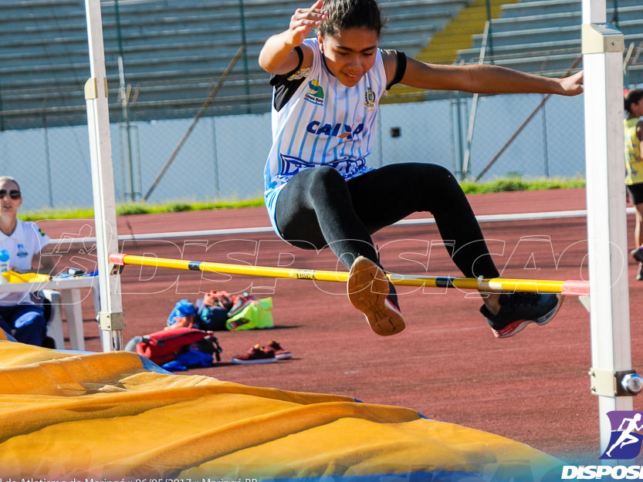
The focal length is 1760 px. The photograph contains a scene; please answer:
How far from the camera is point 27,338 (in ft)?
28.8

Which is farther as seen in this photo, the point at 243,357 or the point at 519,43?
the point at 519,43

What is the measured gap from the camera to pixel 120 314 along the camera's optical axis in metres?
7.43

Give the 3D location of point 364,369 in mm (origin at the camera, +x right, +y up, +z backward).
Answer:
(221, -660, -9035)

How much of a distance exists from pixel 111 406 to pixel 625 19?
2623 cm

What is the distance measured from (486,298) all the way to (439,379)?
3178mm

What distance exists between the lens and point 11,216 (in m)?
9.56

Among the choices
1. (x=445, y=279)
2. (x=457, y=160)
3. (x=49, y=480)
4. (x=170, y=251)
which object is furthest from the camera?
(x=457, y=160)

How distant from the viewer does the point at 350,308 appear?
13.4m

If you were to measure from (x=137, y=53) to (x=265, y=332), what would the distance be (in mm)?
18551

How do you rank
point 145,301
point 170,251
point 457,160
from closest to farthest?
1. point 145,301
2. point 170,251
3. point 457,160

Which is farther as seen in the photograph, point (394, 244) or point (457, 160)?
point (457, 160)

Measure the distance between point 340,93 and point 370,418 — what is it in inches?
42.2

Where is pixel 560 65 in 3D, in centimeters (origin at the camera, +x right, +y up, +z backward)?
(377, 278, -2786)

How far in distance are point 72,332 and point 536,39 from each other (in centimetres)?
2155

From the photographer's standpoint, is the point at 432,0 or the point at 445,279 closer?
the point at 445,279

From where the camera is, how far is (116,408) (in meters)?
4.51

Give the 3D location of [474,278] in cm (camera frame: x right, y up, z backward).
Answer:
(42, -10, -483)

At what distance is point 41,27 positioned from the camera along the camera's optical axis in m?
30.0

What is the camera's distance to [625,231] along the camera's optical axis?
414cm

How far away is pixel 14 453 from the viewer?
3919 mm

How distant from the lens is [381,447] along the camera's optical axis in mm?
3840

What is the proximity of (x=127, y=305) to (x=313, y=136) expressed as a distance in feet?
31.9
